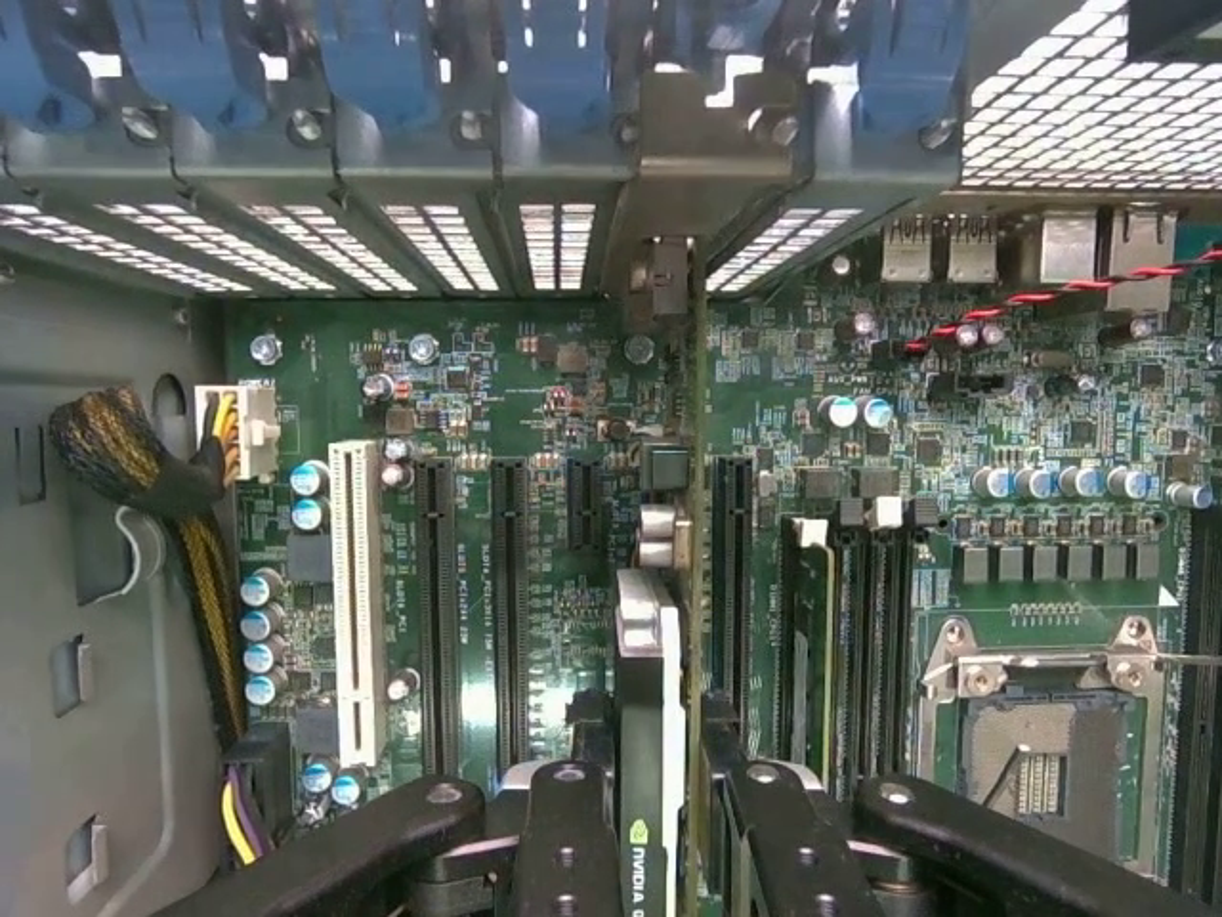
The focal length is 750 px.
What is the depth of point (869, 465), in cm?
21.4
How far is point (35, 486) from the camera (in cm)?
13.8
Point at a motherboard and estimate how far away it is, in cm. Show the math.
Location: (944, 543)
Edges: (237, 515), (1188, 571)
Span in pixels = √((1188 - 237)² + (571 - 515)²) = 953 px
Actual span ≈ 27.6 cm
Distance = focal length · actual span / span in pixels = 750 · 27.6 / 953 = 21.7 cm
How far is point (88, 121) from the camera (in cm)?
9.1
